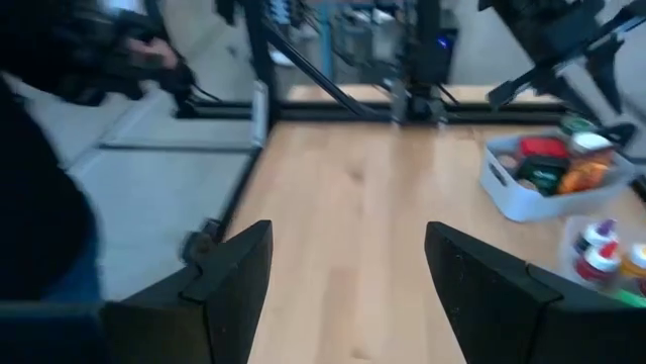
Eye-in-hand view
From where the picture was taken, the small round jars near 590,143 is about 0.52 metres away.
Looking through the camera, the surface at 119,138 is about 2.41 metres away.
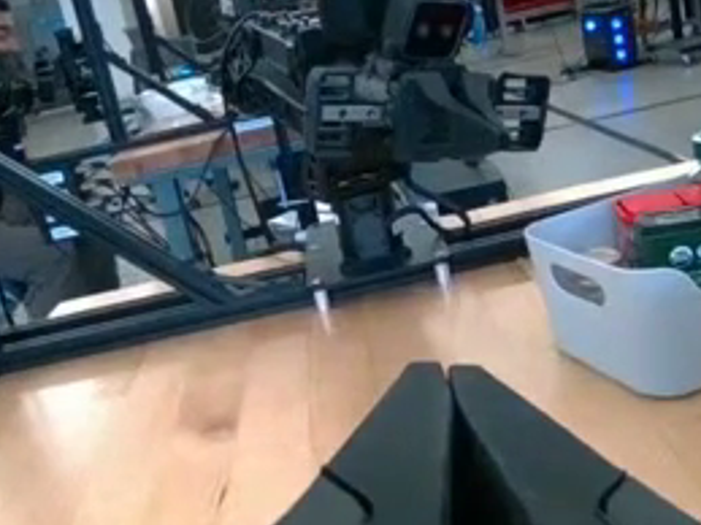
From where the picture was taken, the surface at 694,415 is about 0.47 metres away.
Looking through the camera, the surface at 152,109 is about 2.32 metres away.
